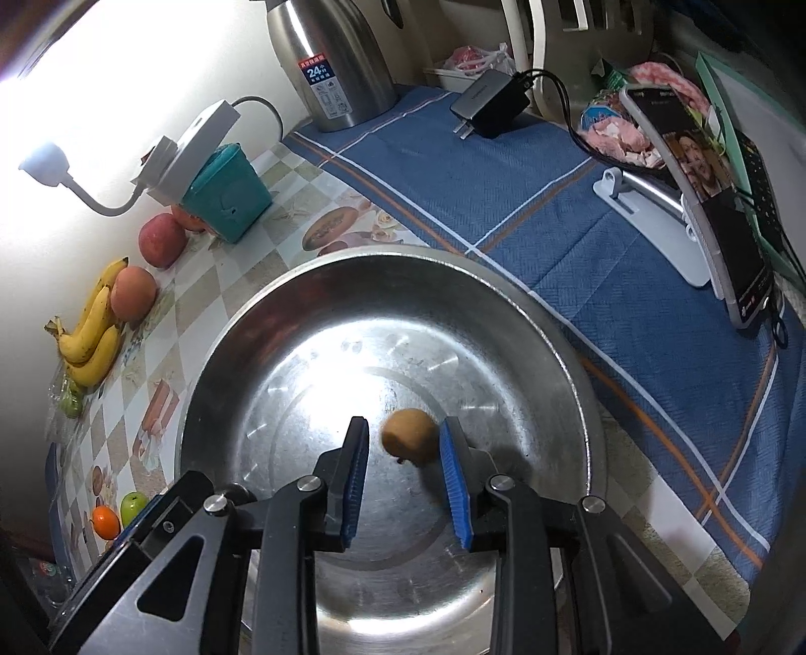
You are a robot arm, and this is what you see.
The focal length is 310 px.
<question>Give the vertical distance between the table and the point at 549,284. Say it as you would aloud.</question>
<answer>zero centimetres</answer>
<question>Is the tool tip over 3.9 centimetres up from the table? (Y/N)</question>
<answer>N</answer>
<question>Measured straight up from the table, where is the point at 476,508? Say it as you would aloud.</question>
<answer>seven centimetres</answer>
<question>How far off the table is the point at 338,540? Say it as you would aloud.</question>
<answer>eight centimetres</answer>
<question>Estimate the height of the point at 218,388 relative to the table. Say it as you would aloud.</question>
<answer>two centimetres</answer>
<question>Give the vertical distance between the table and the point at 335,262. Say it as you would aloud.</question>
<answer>three centimetres</answer>
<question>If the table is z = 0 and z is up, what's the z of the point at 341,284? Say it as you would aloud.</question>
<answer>two centimetres</answer>
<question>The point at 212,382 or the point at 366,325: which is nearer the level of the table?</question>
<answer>the point at 366,325</answer>
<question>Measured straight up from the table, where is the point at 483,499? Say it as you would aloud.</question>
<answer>six centimetres</answer>
